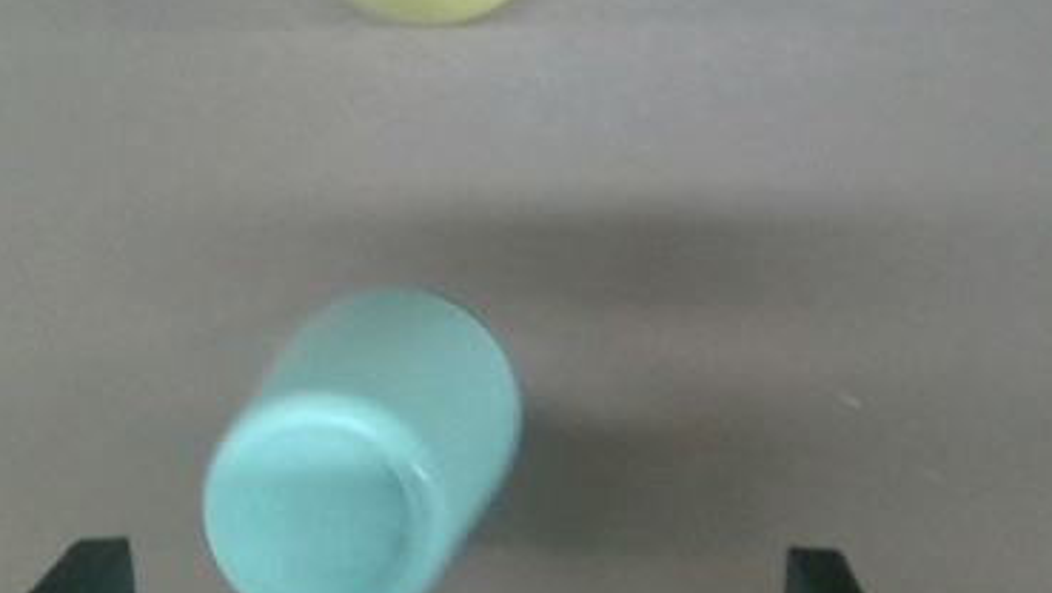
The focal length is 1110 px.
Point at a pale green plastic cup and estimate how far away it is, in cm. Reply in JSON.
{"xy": [369, 451], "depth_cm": 24.6}
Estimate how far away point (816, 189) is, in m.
0.318
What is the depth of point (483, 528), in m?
0.332
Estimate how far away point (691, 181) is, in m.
0.320
